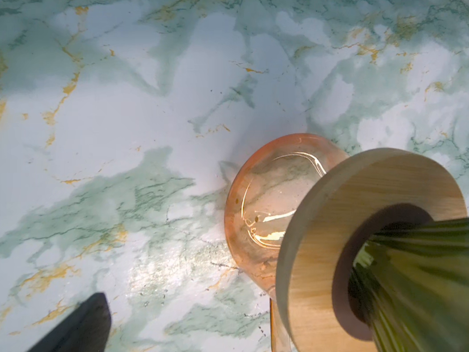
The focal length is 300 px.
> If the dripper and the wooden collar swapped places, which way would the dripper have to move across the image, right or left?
Left
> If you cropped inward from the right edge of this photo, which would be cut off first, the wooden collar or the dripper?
The dripper
